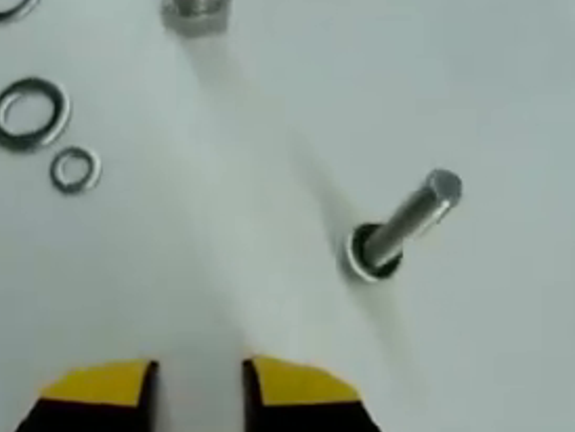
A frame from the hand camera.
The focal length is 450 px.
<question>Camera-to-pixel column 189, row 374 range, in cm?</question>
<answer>about 12.9 cm</answer>
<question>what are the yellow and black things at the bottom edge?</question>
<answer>gripper fingertips</answer>
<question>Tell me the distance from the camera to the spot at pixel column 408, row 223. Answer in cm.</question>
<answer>about 11.4 cm</answer>
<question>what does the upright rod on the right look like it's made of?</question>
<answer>It looks like shiny silver metal.</answer>
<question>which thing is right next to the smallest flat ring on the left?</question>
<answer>a larger ring</answer>
